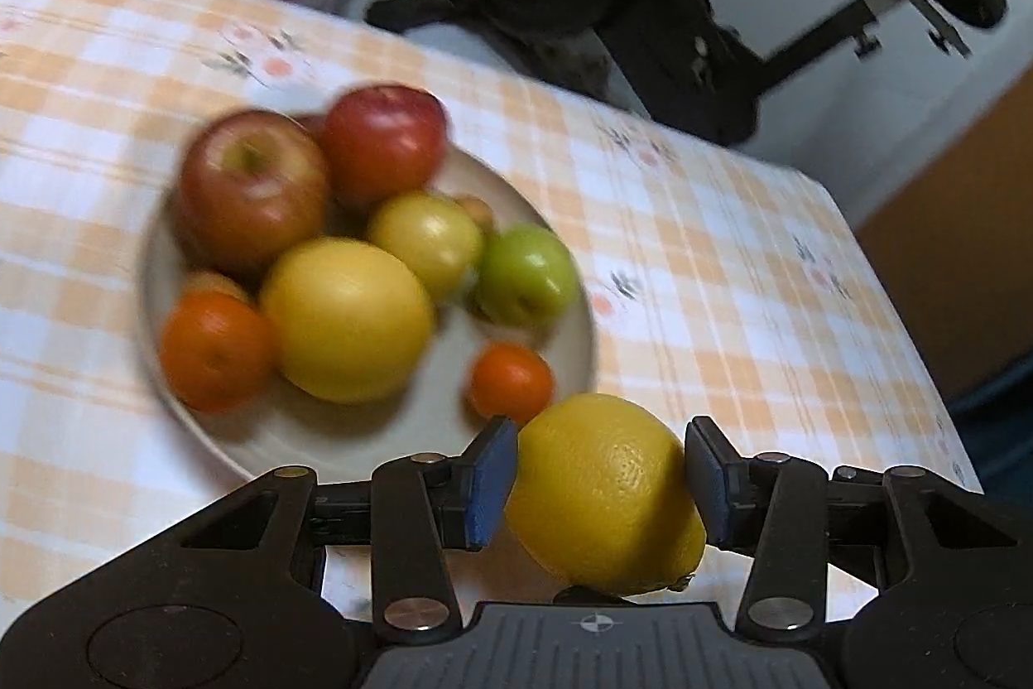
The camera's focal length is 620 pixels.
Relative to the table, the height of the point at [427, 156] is 5.3 centimeters.
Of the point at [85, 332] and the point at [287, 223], the point at [85, 332] is lower.
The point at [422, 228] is 4.6 centimeters above the table.
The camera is 21.6 centimeters above the table.
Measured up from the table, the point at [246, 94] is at 0.0 centimeters.
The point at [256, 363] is 3.9 centimeters above the table.
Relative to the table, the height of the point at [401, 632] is 14.7 centimeters.
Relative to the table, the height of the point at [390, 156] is 5.3 centimeters.
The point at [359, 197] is 3.6 centimeters above the table.
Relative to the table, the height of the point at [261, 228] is 4.8 centimeters.
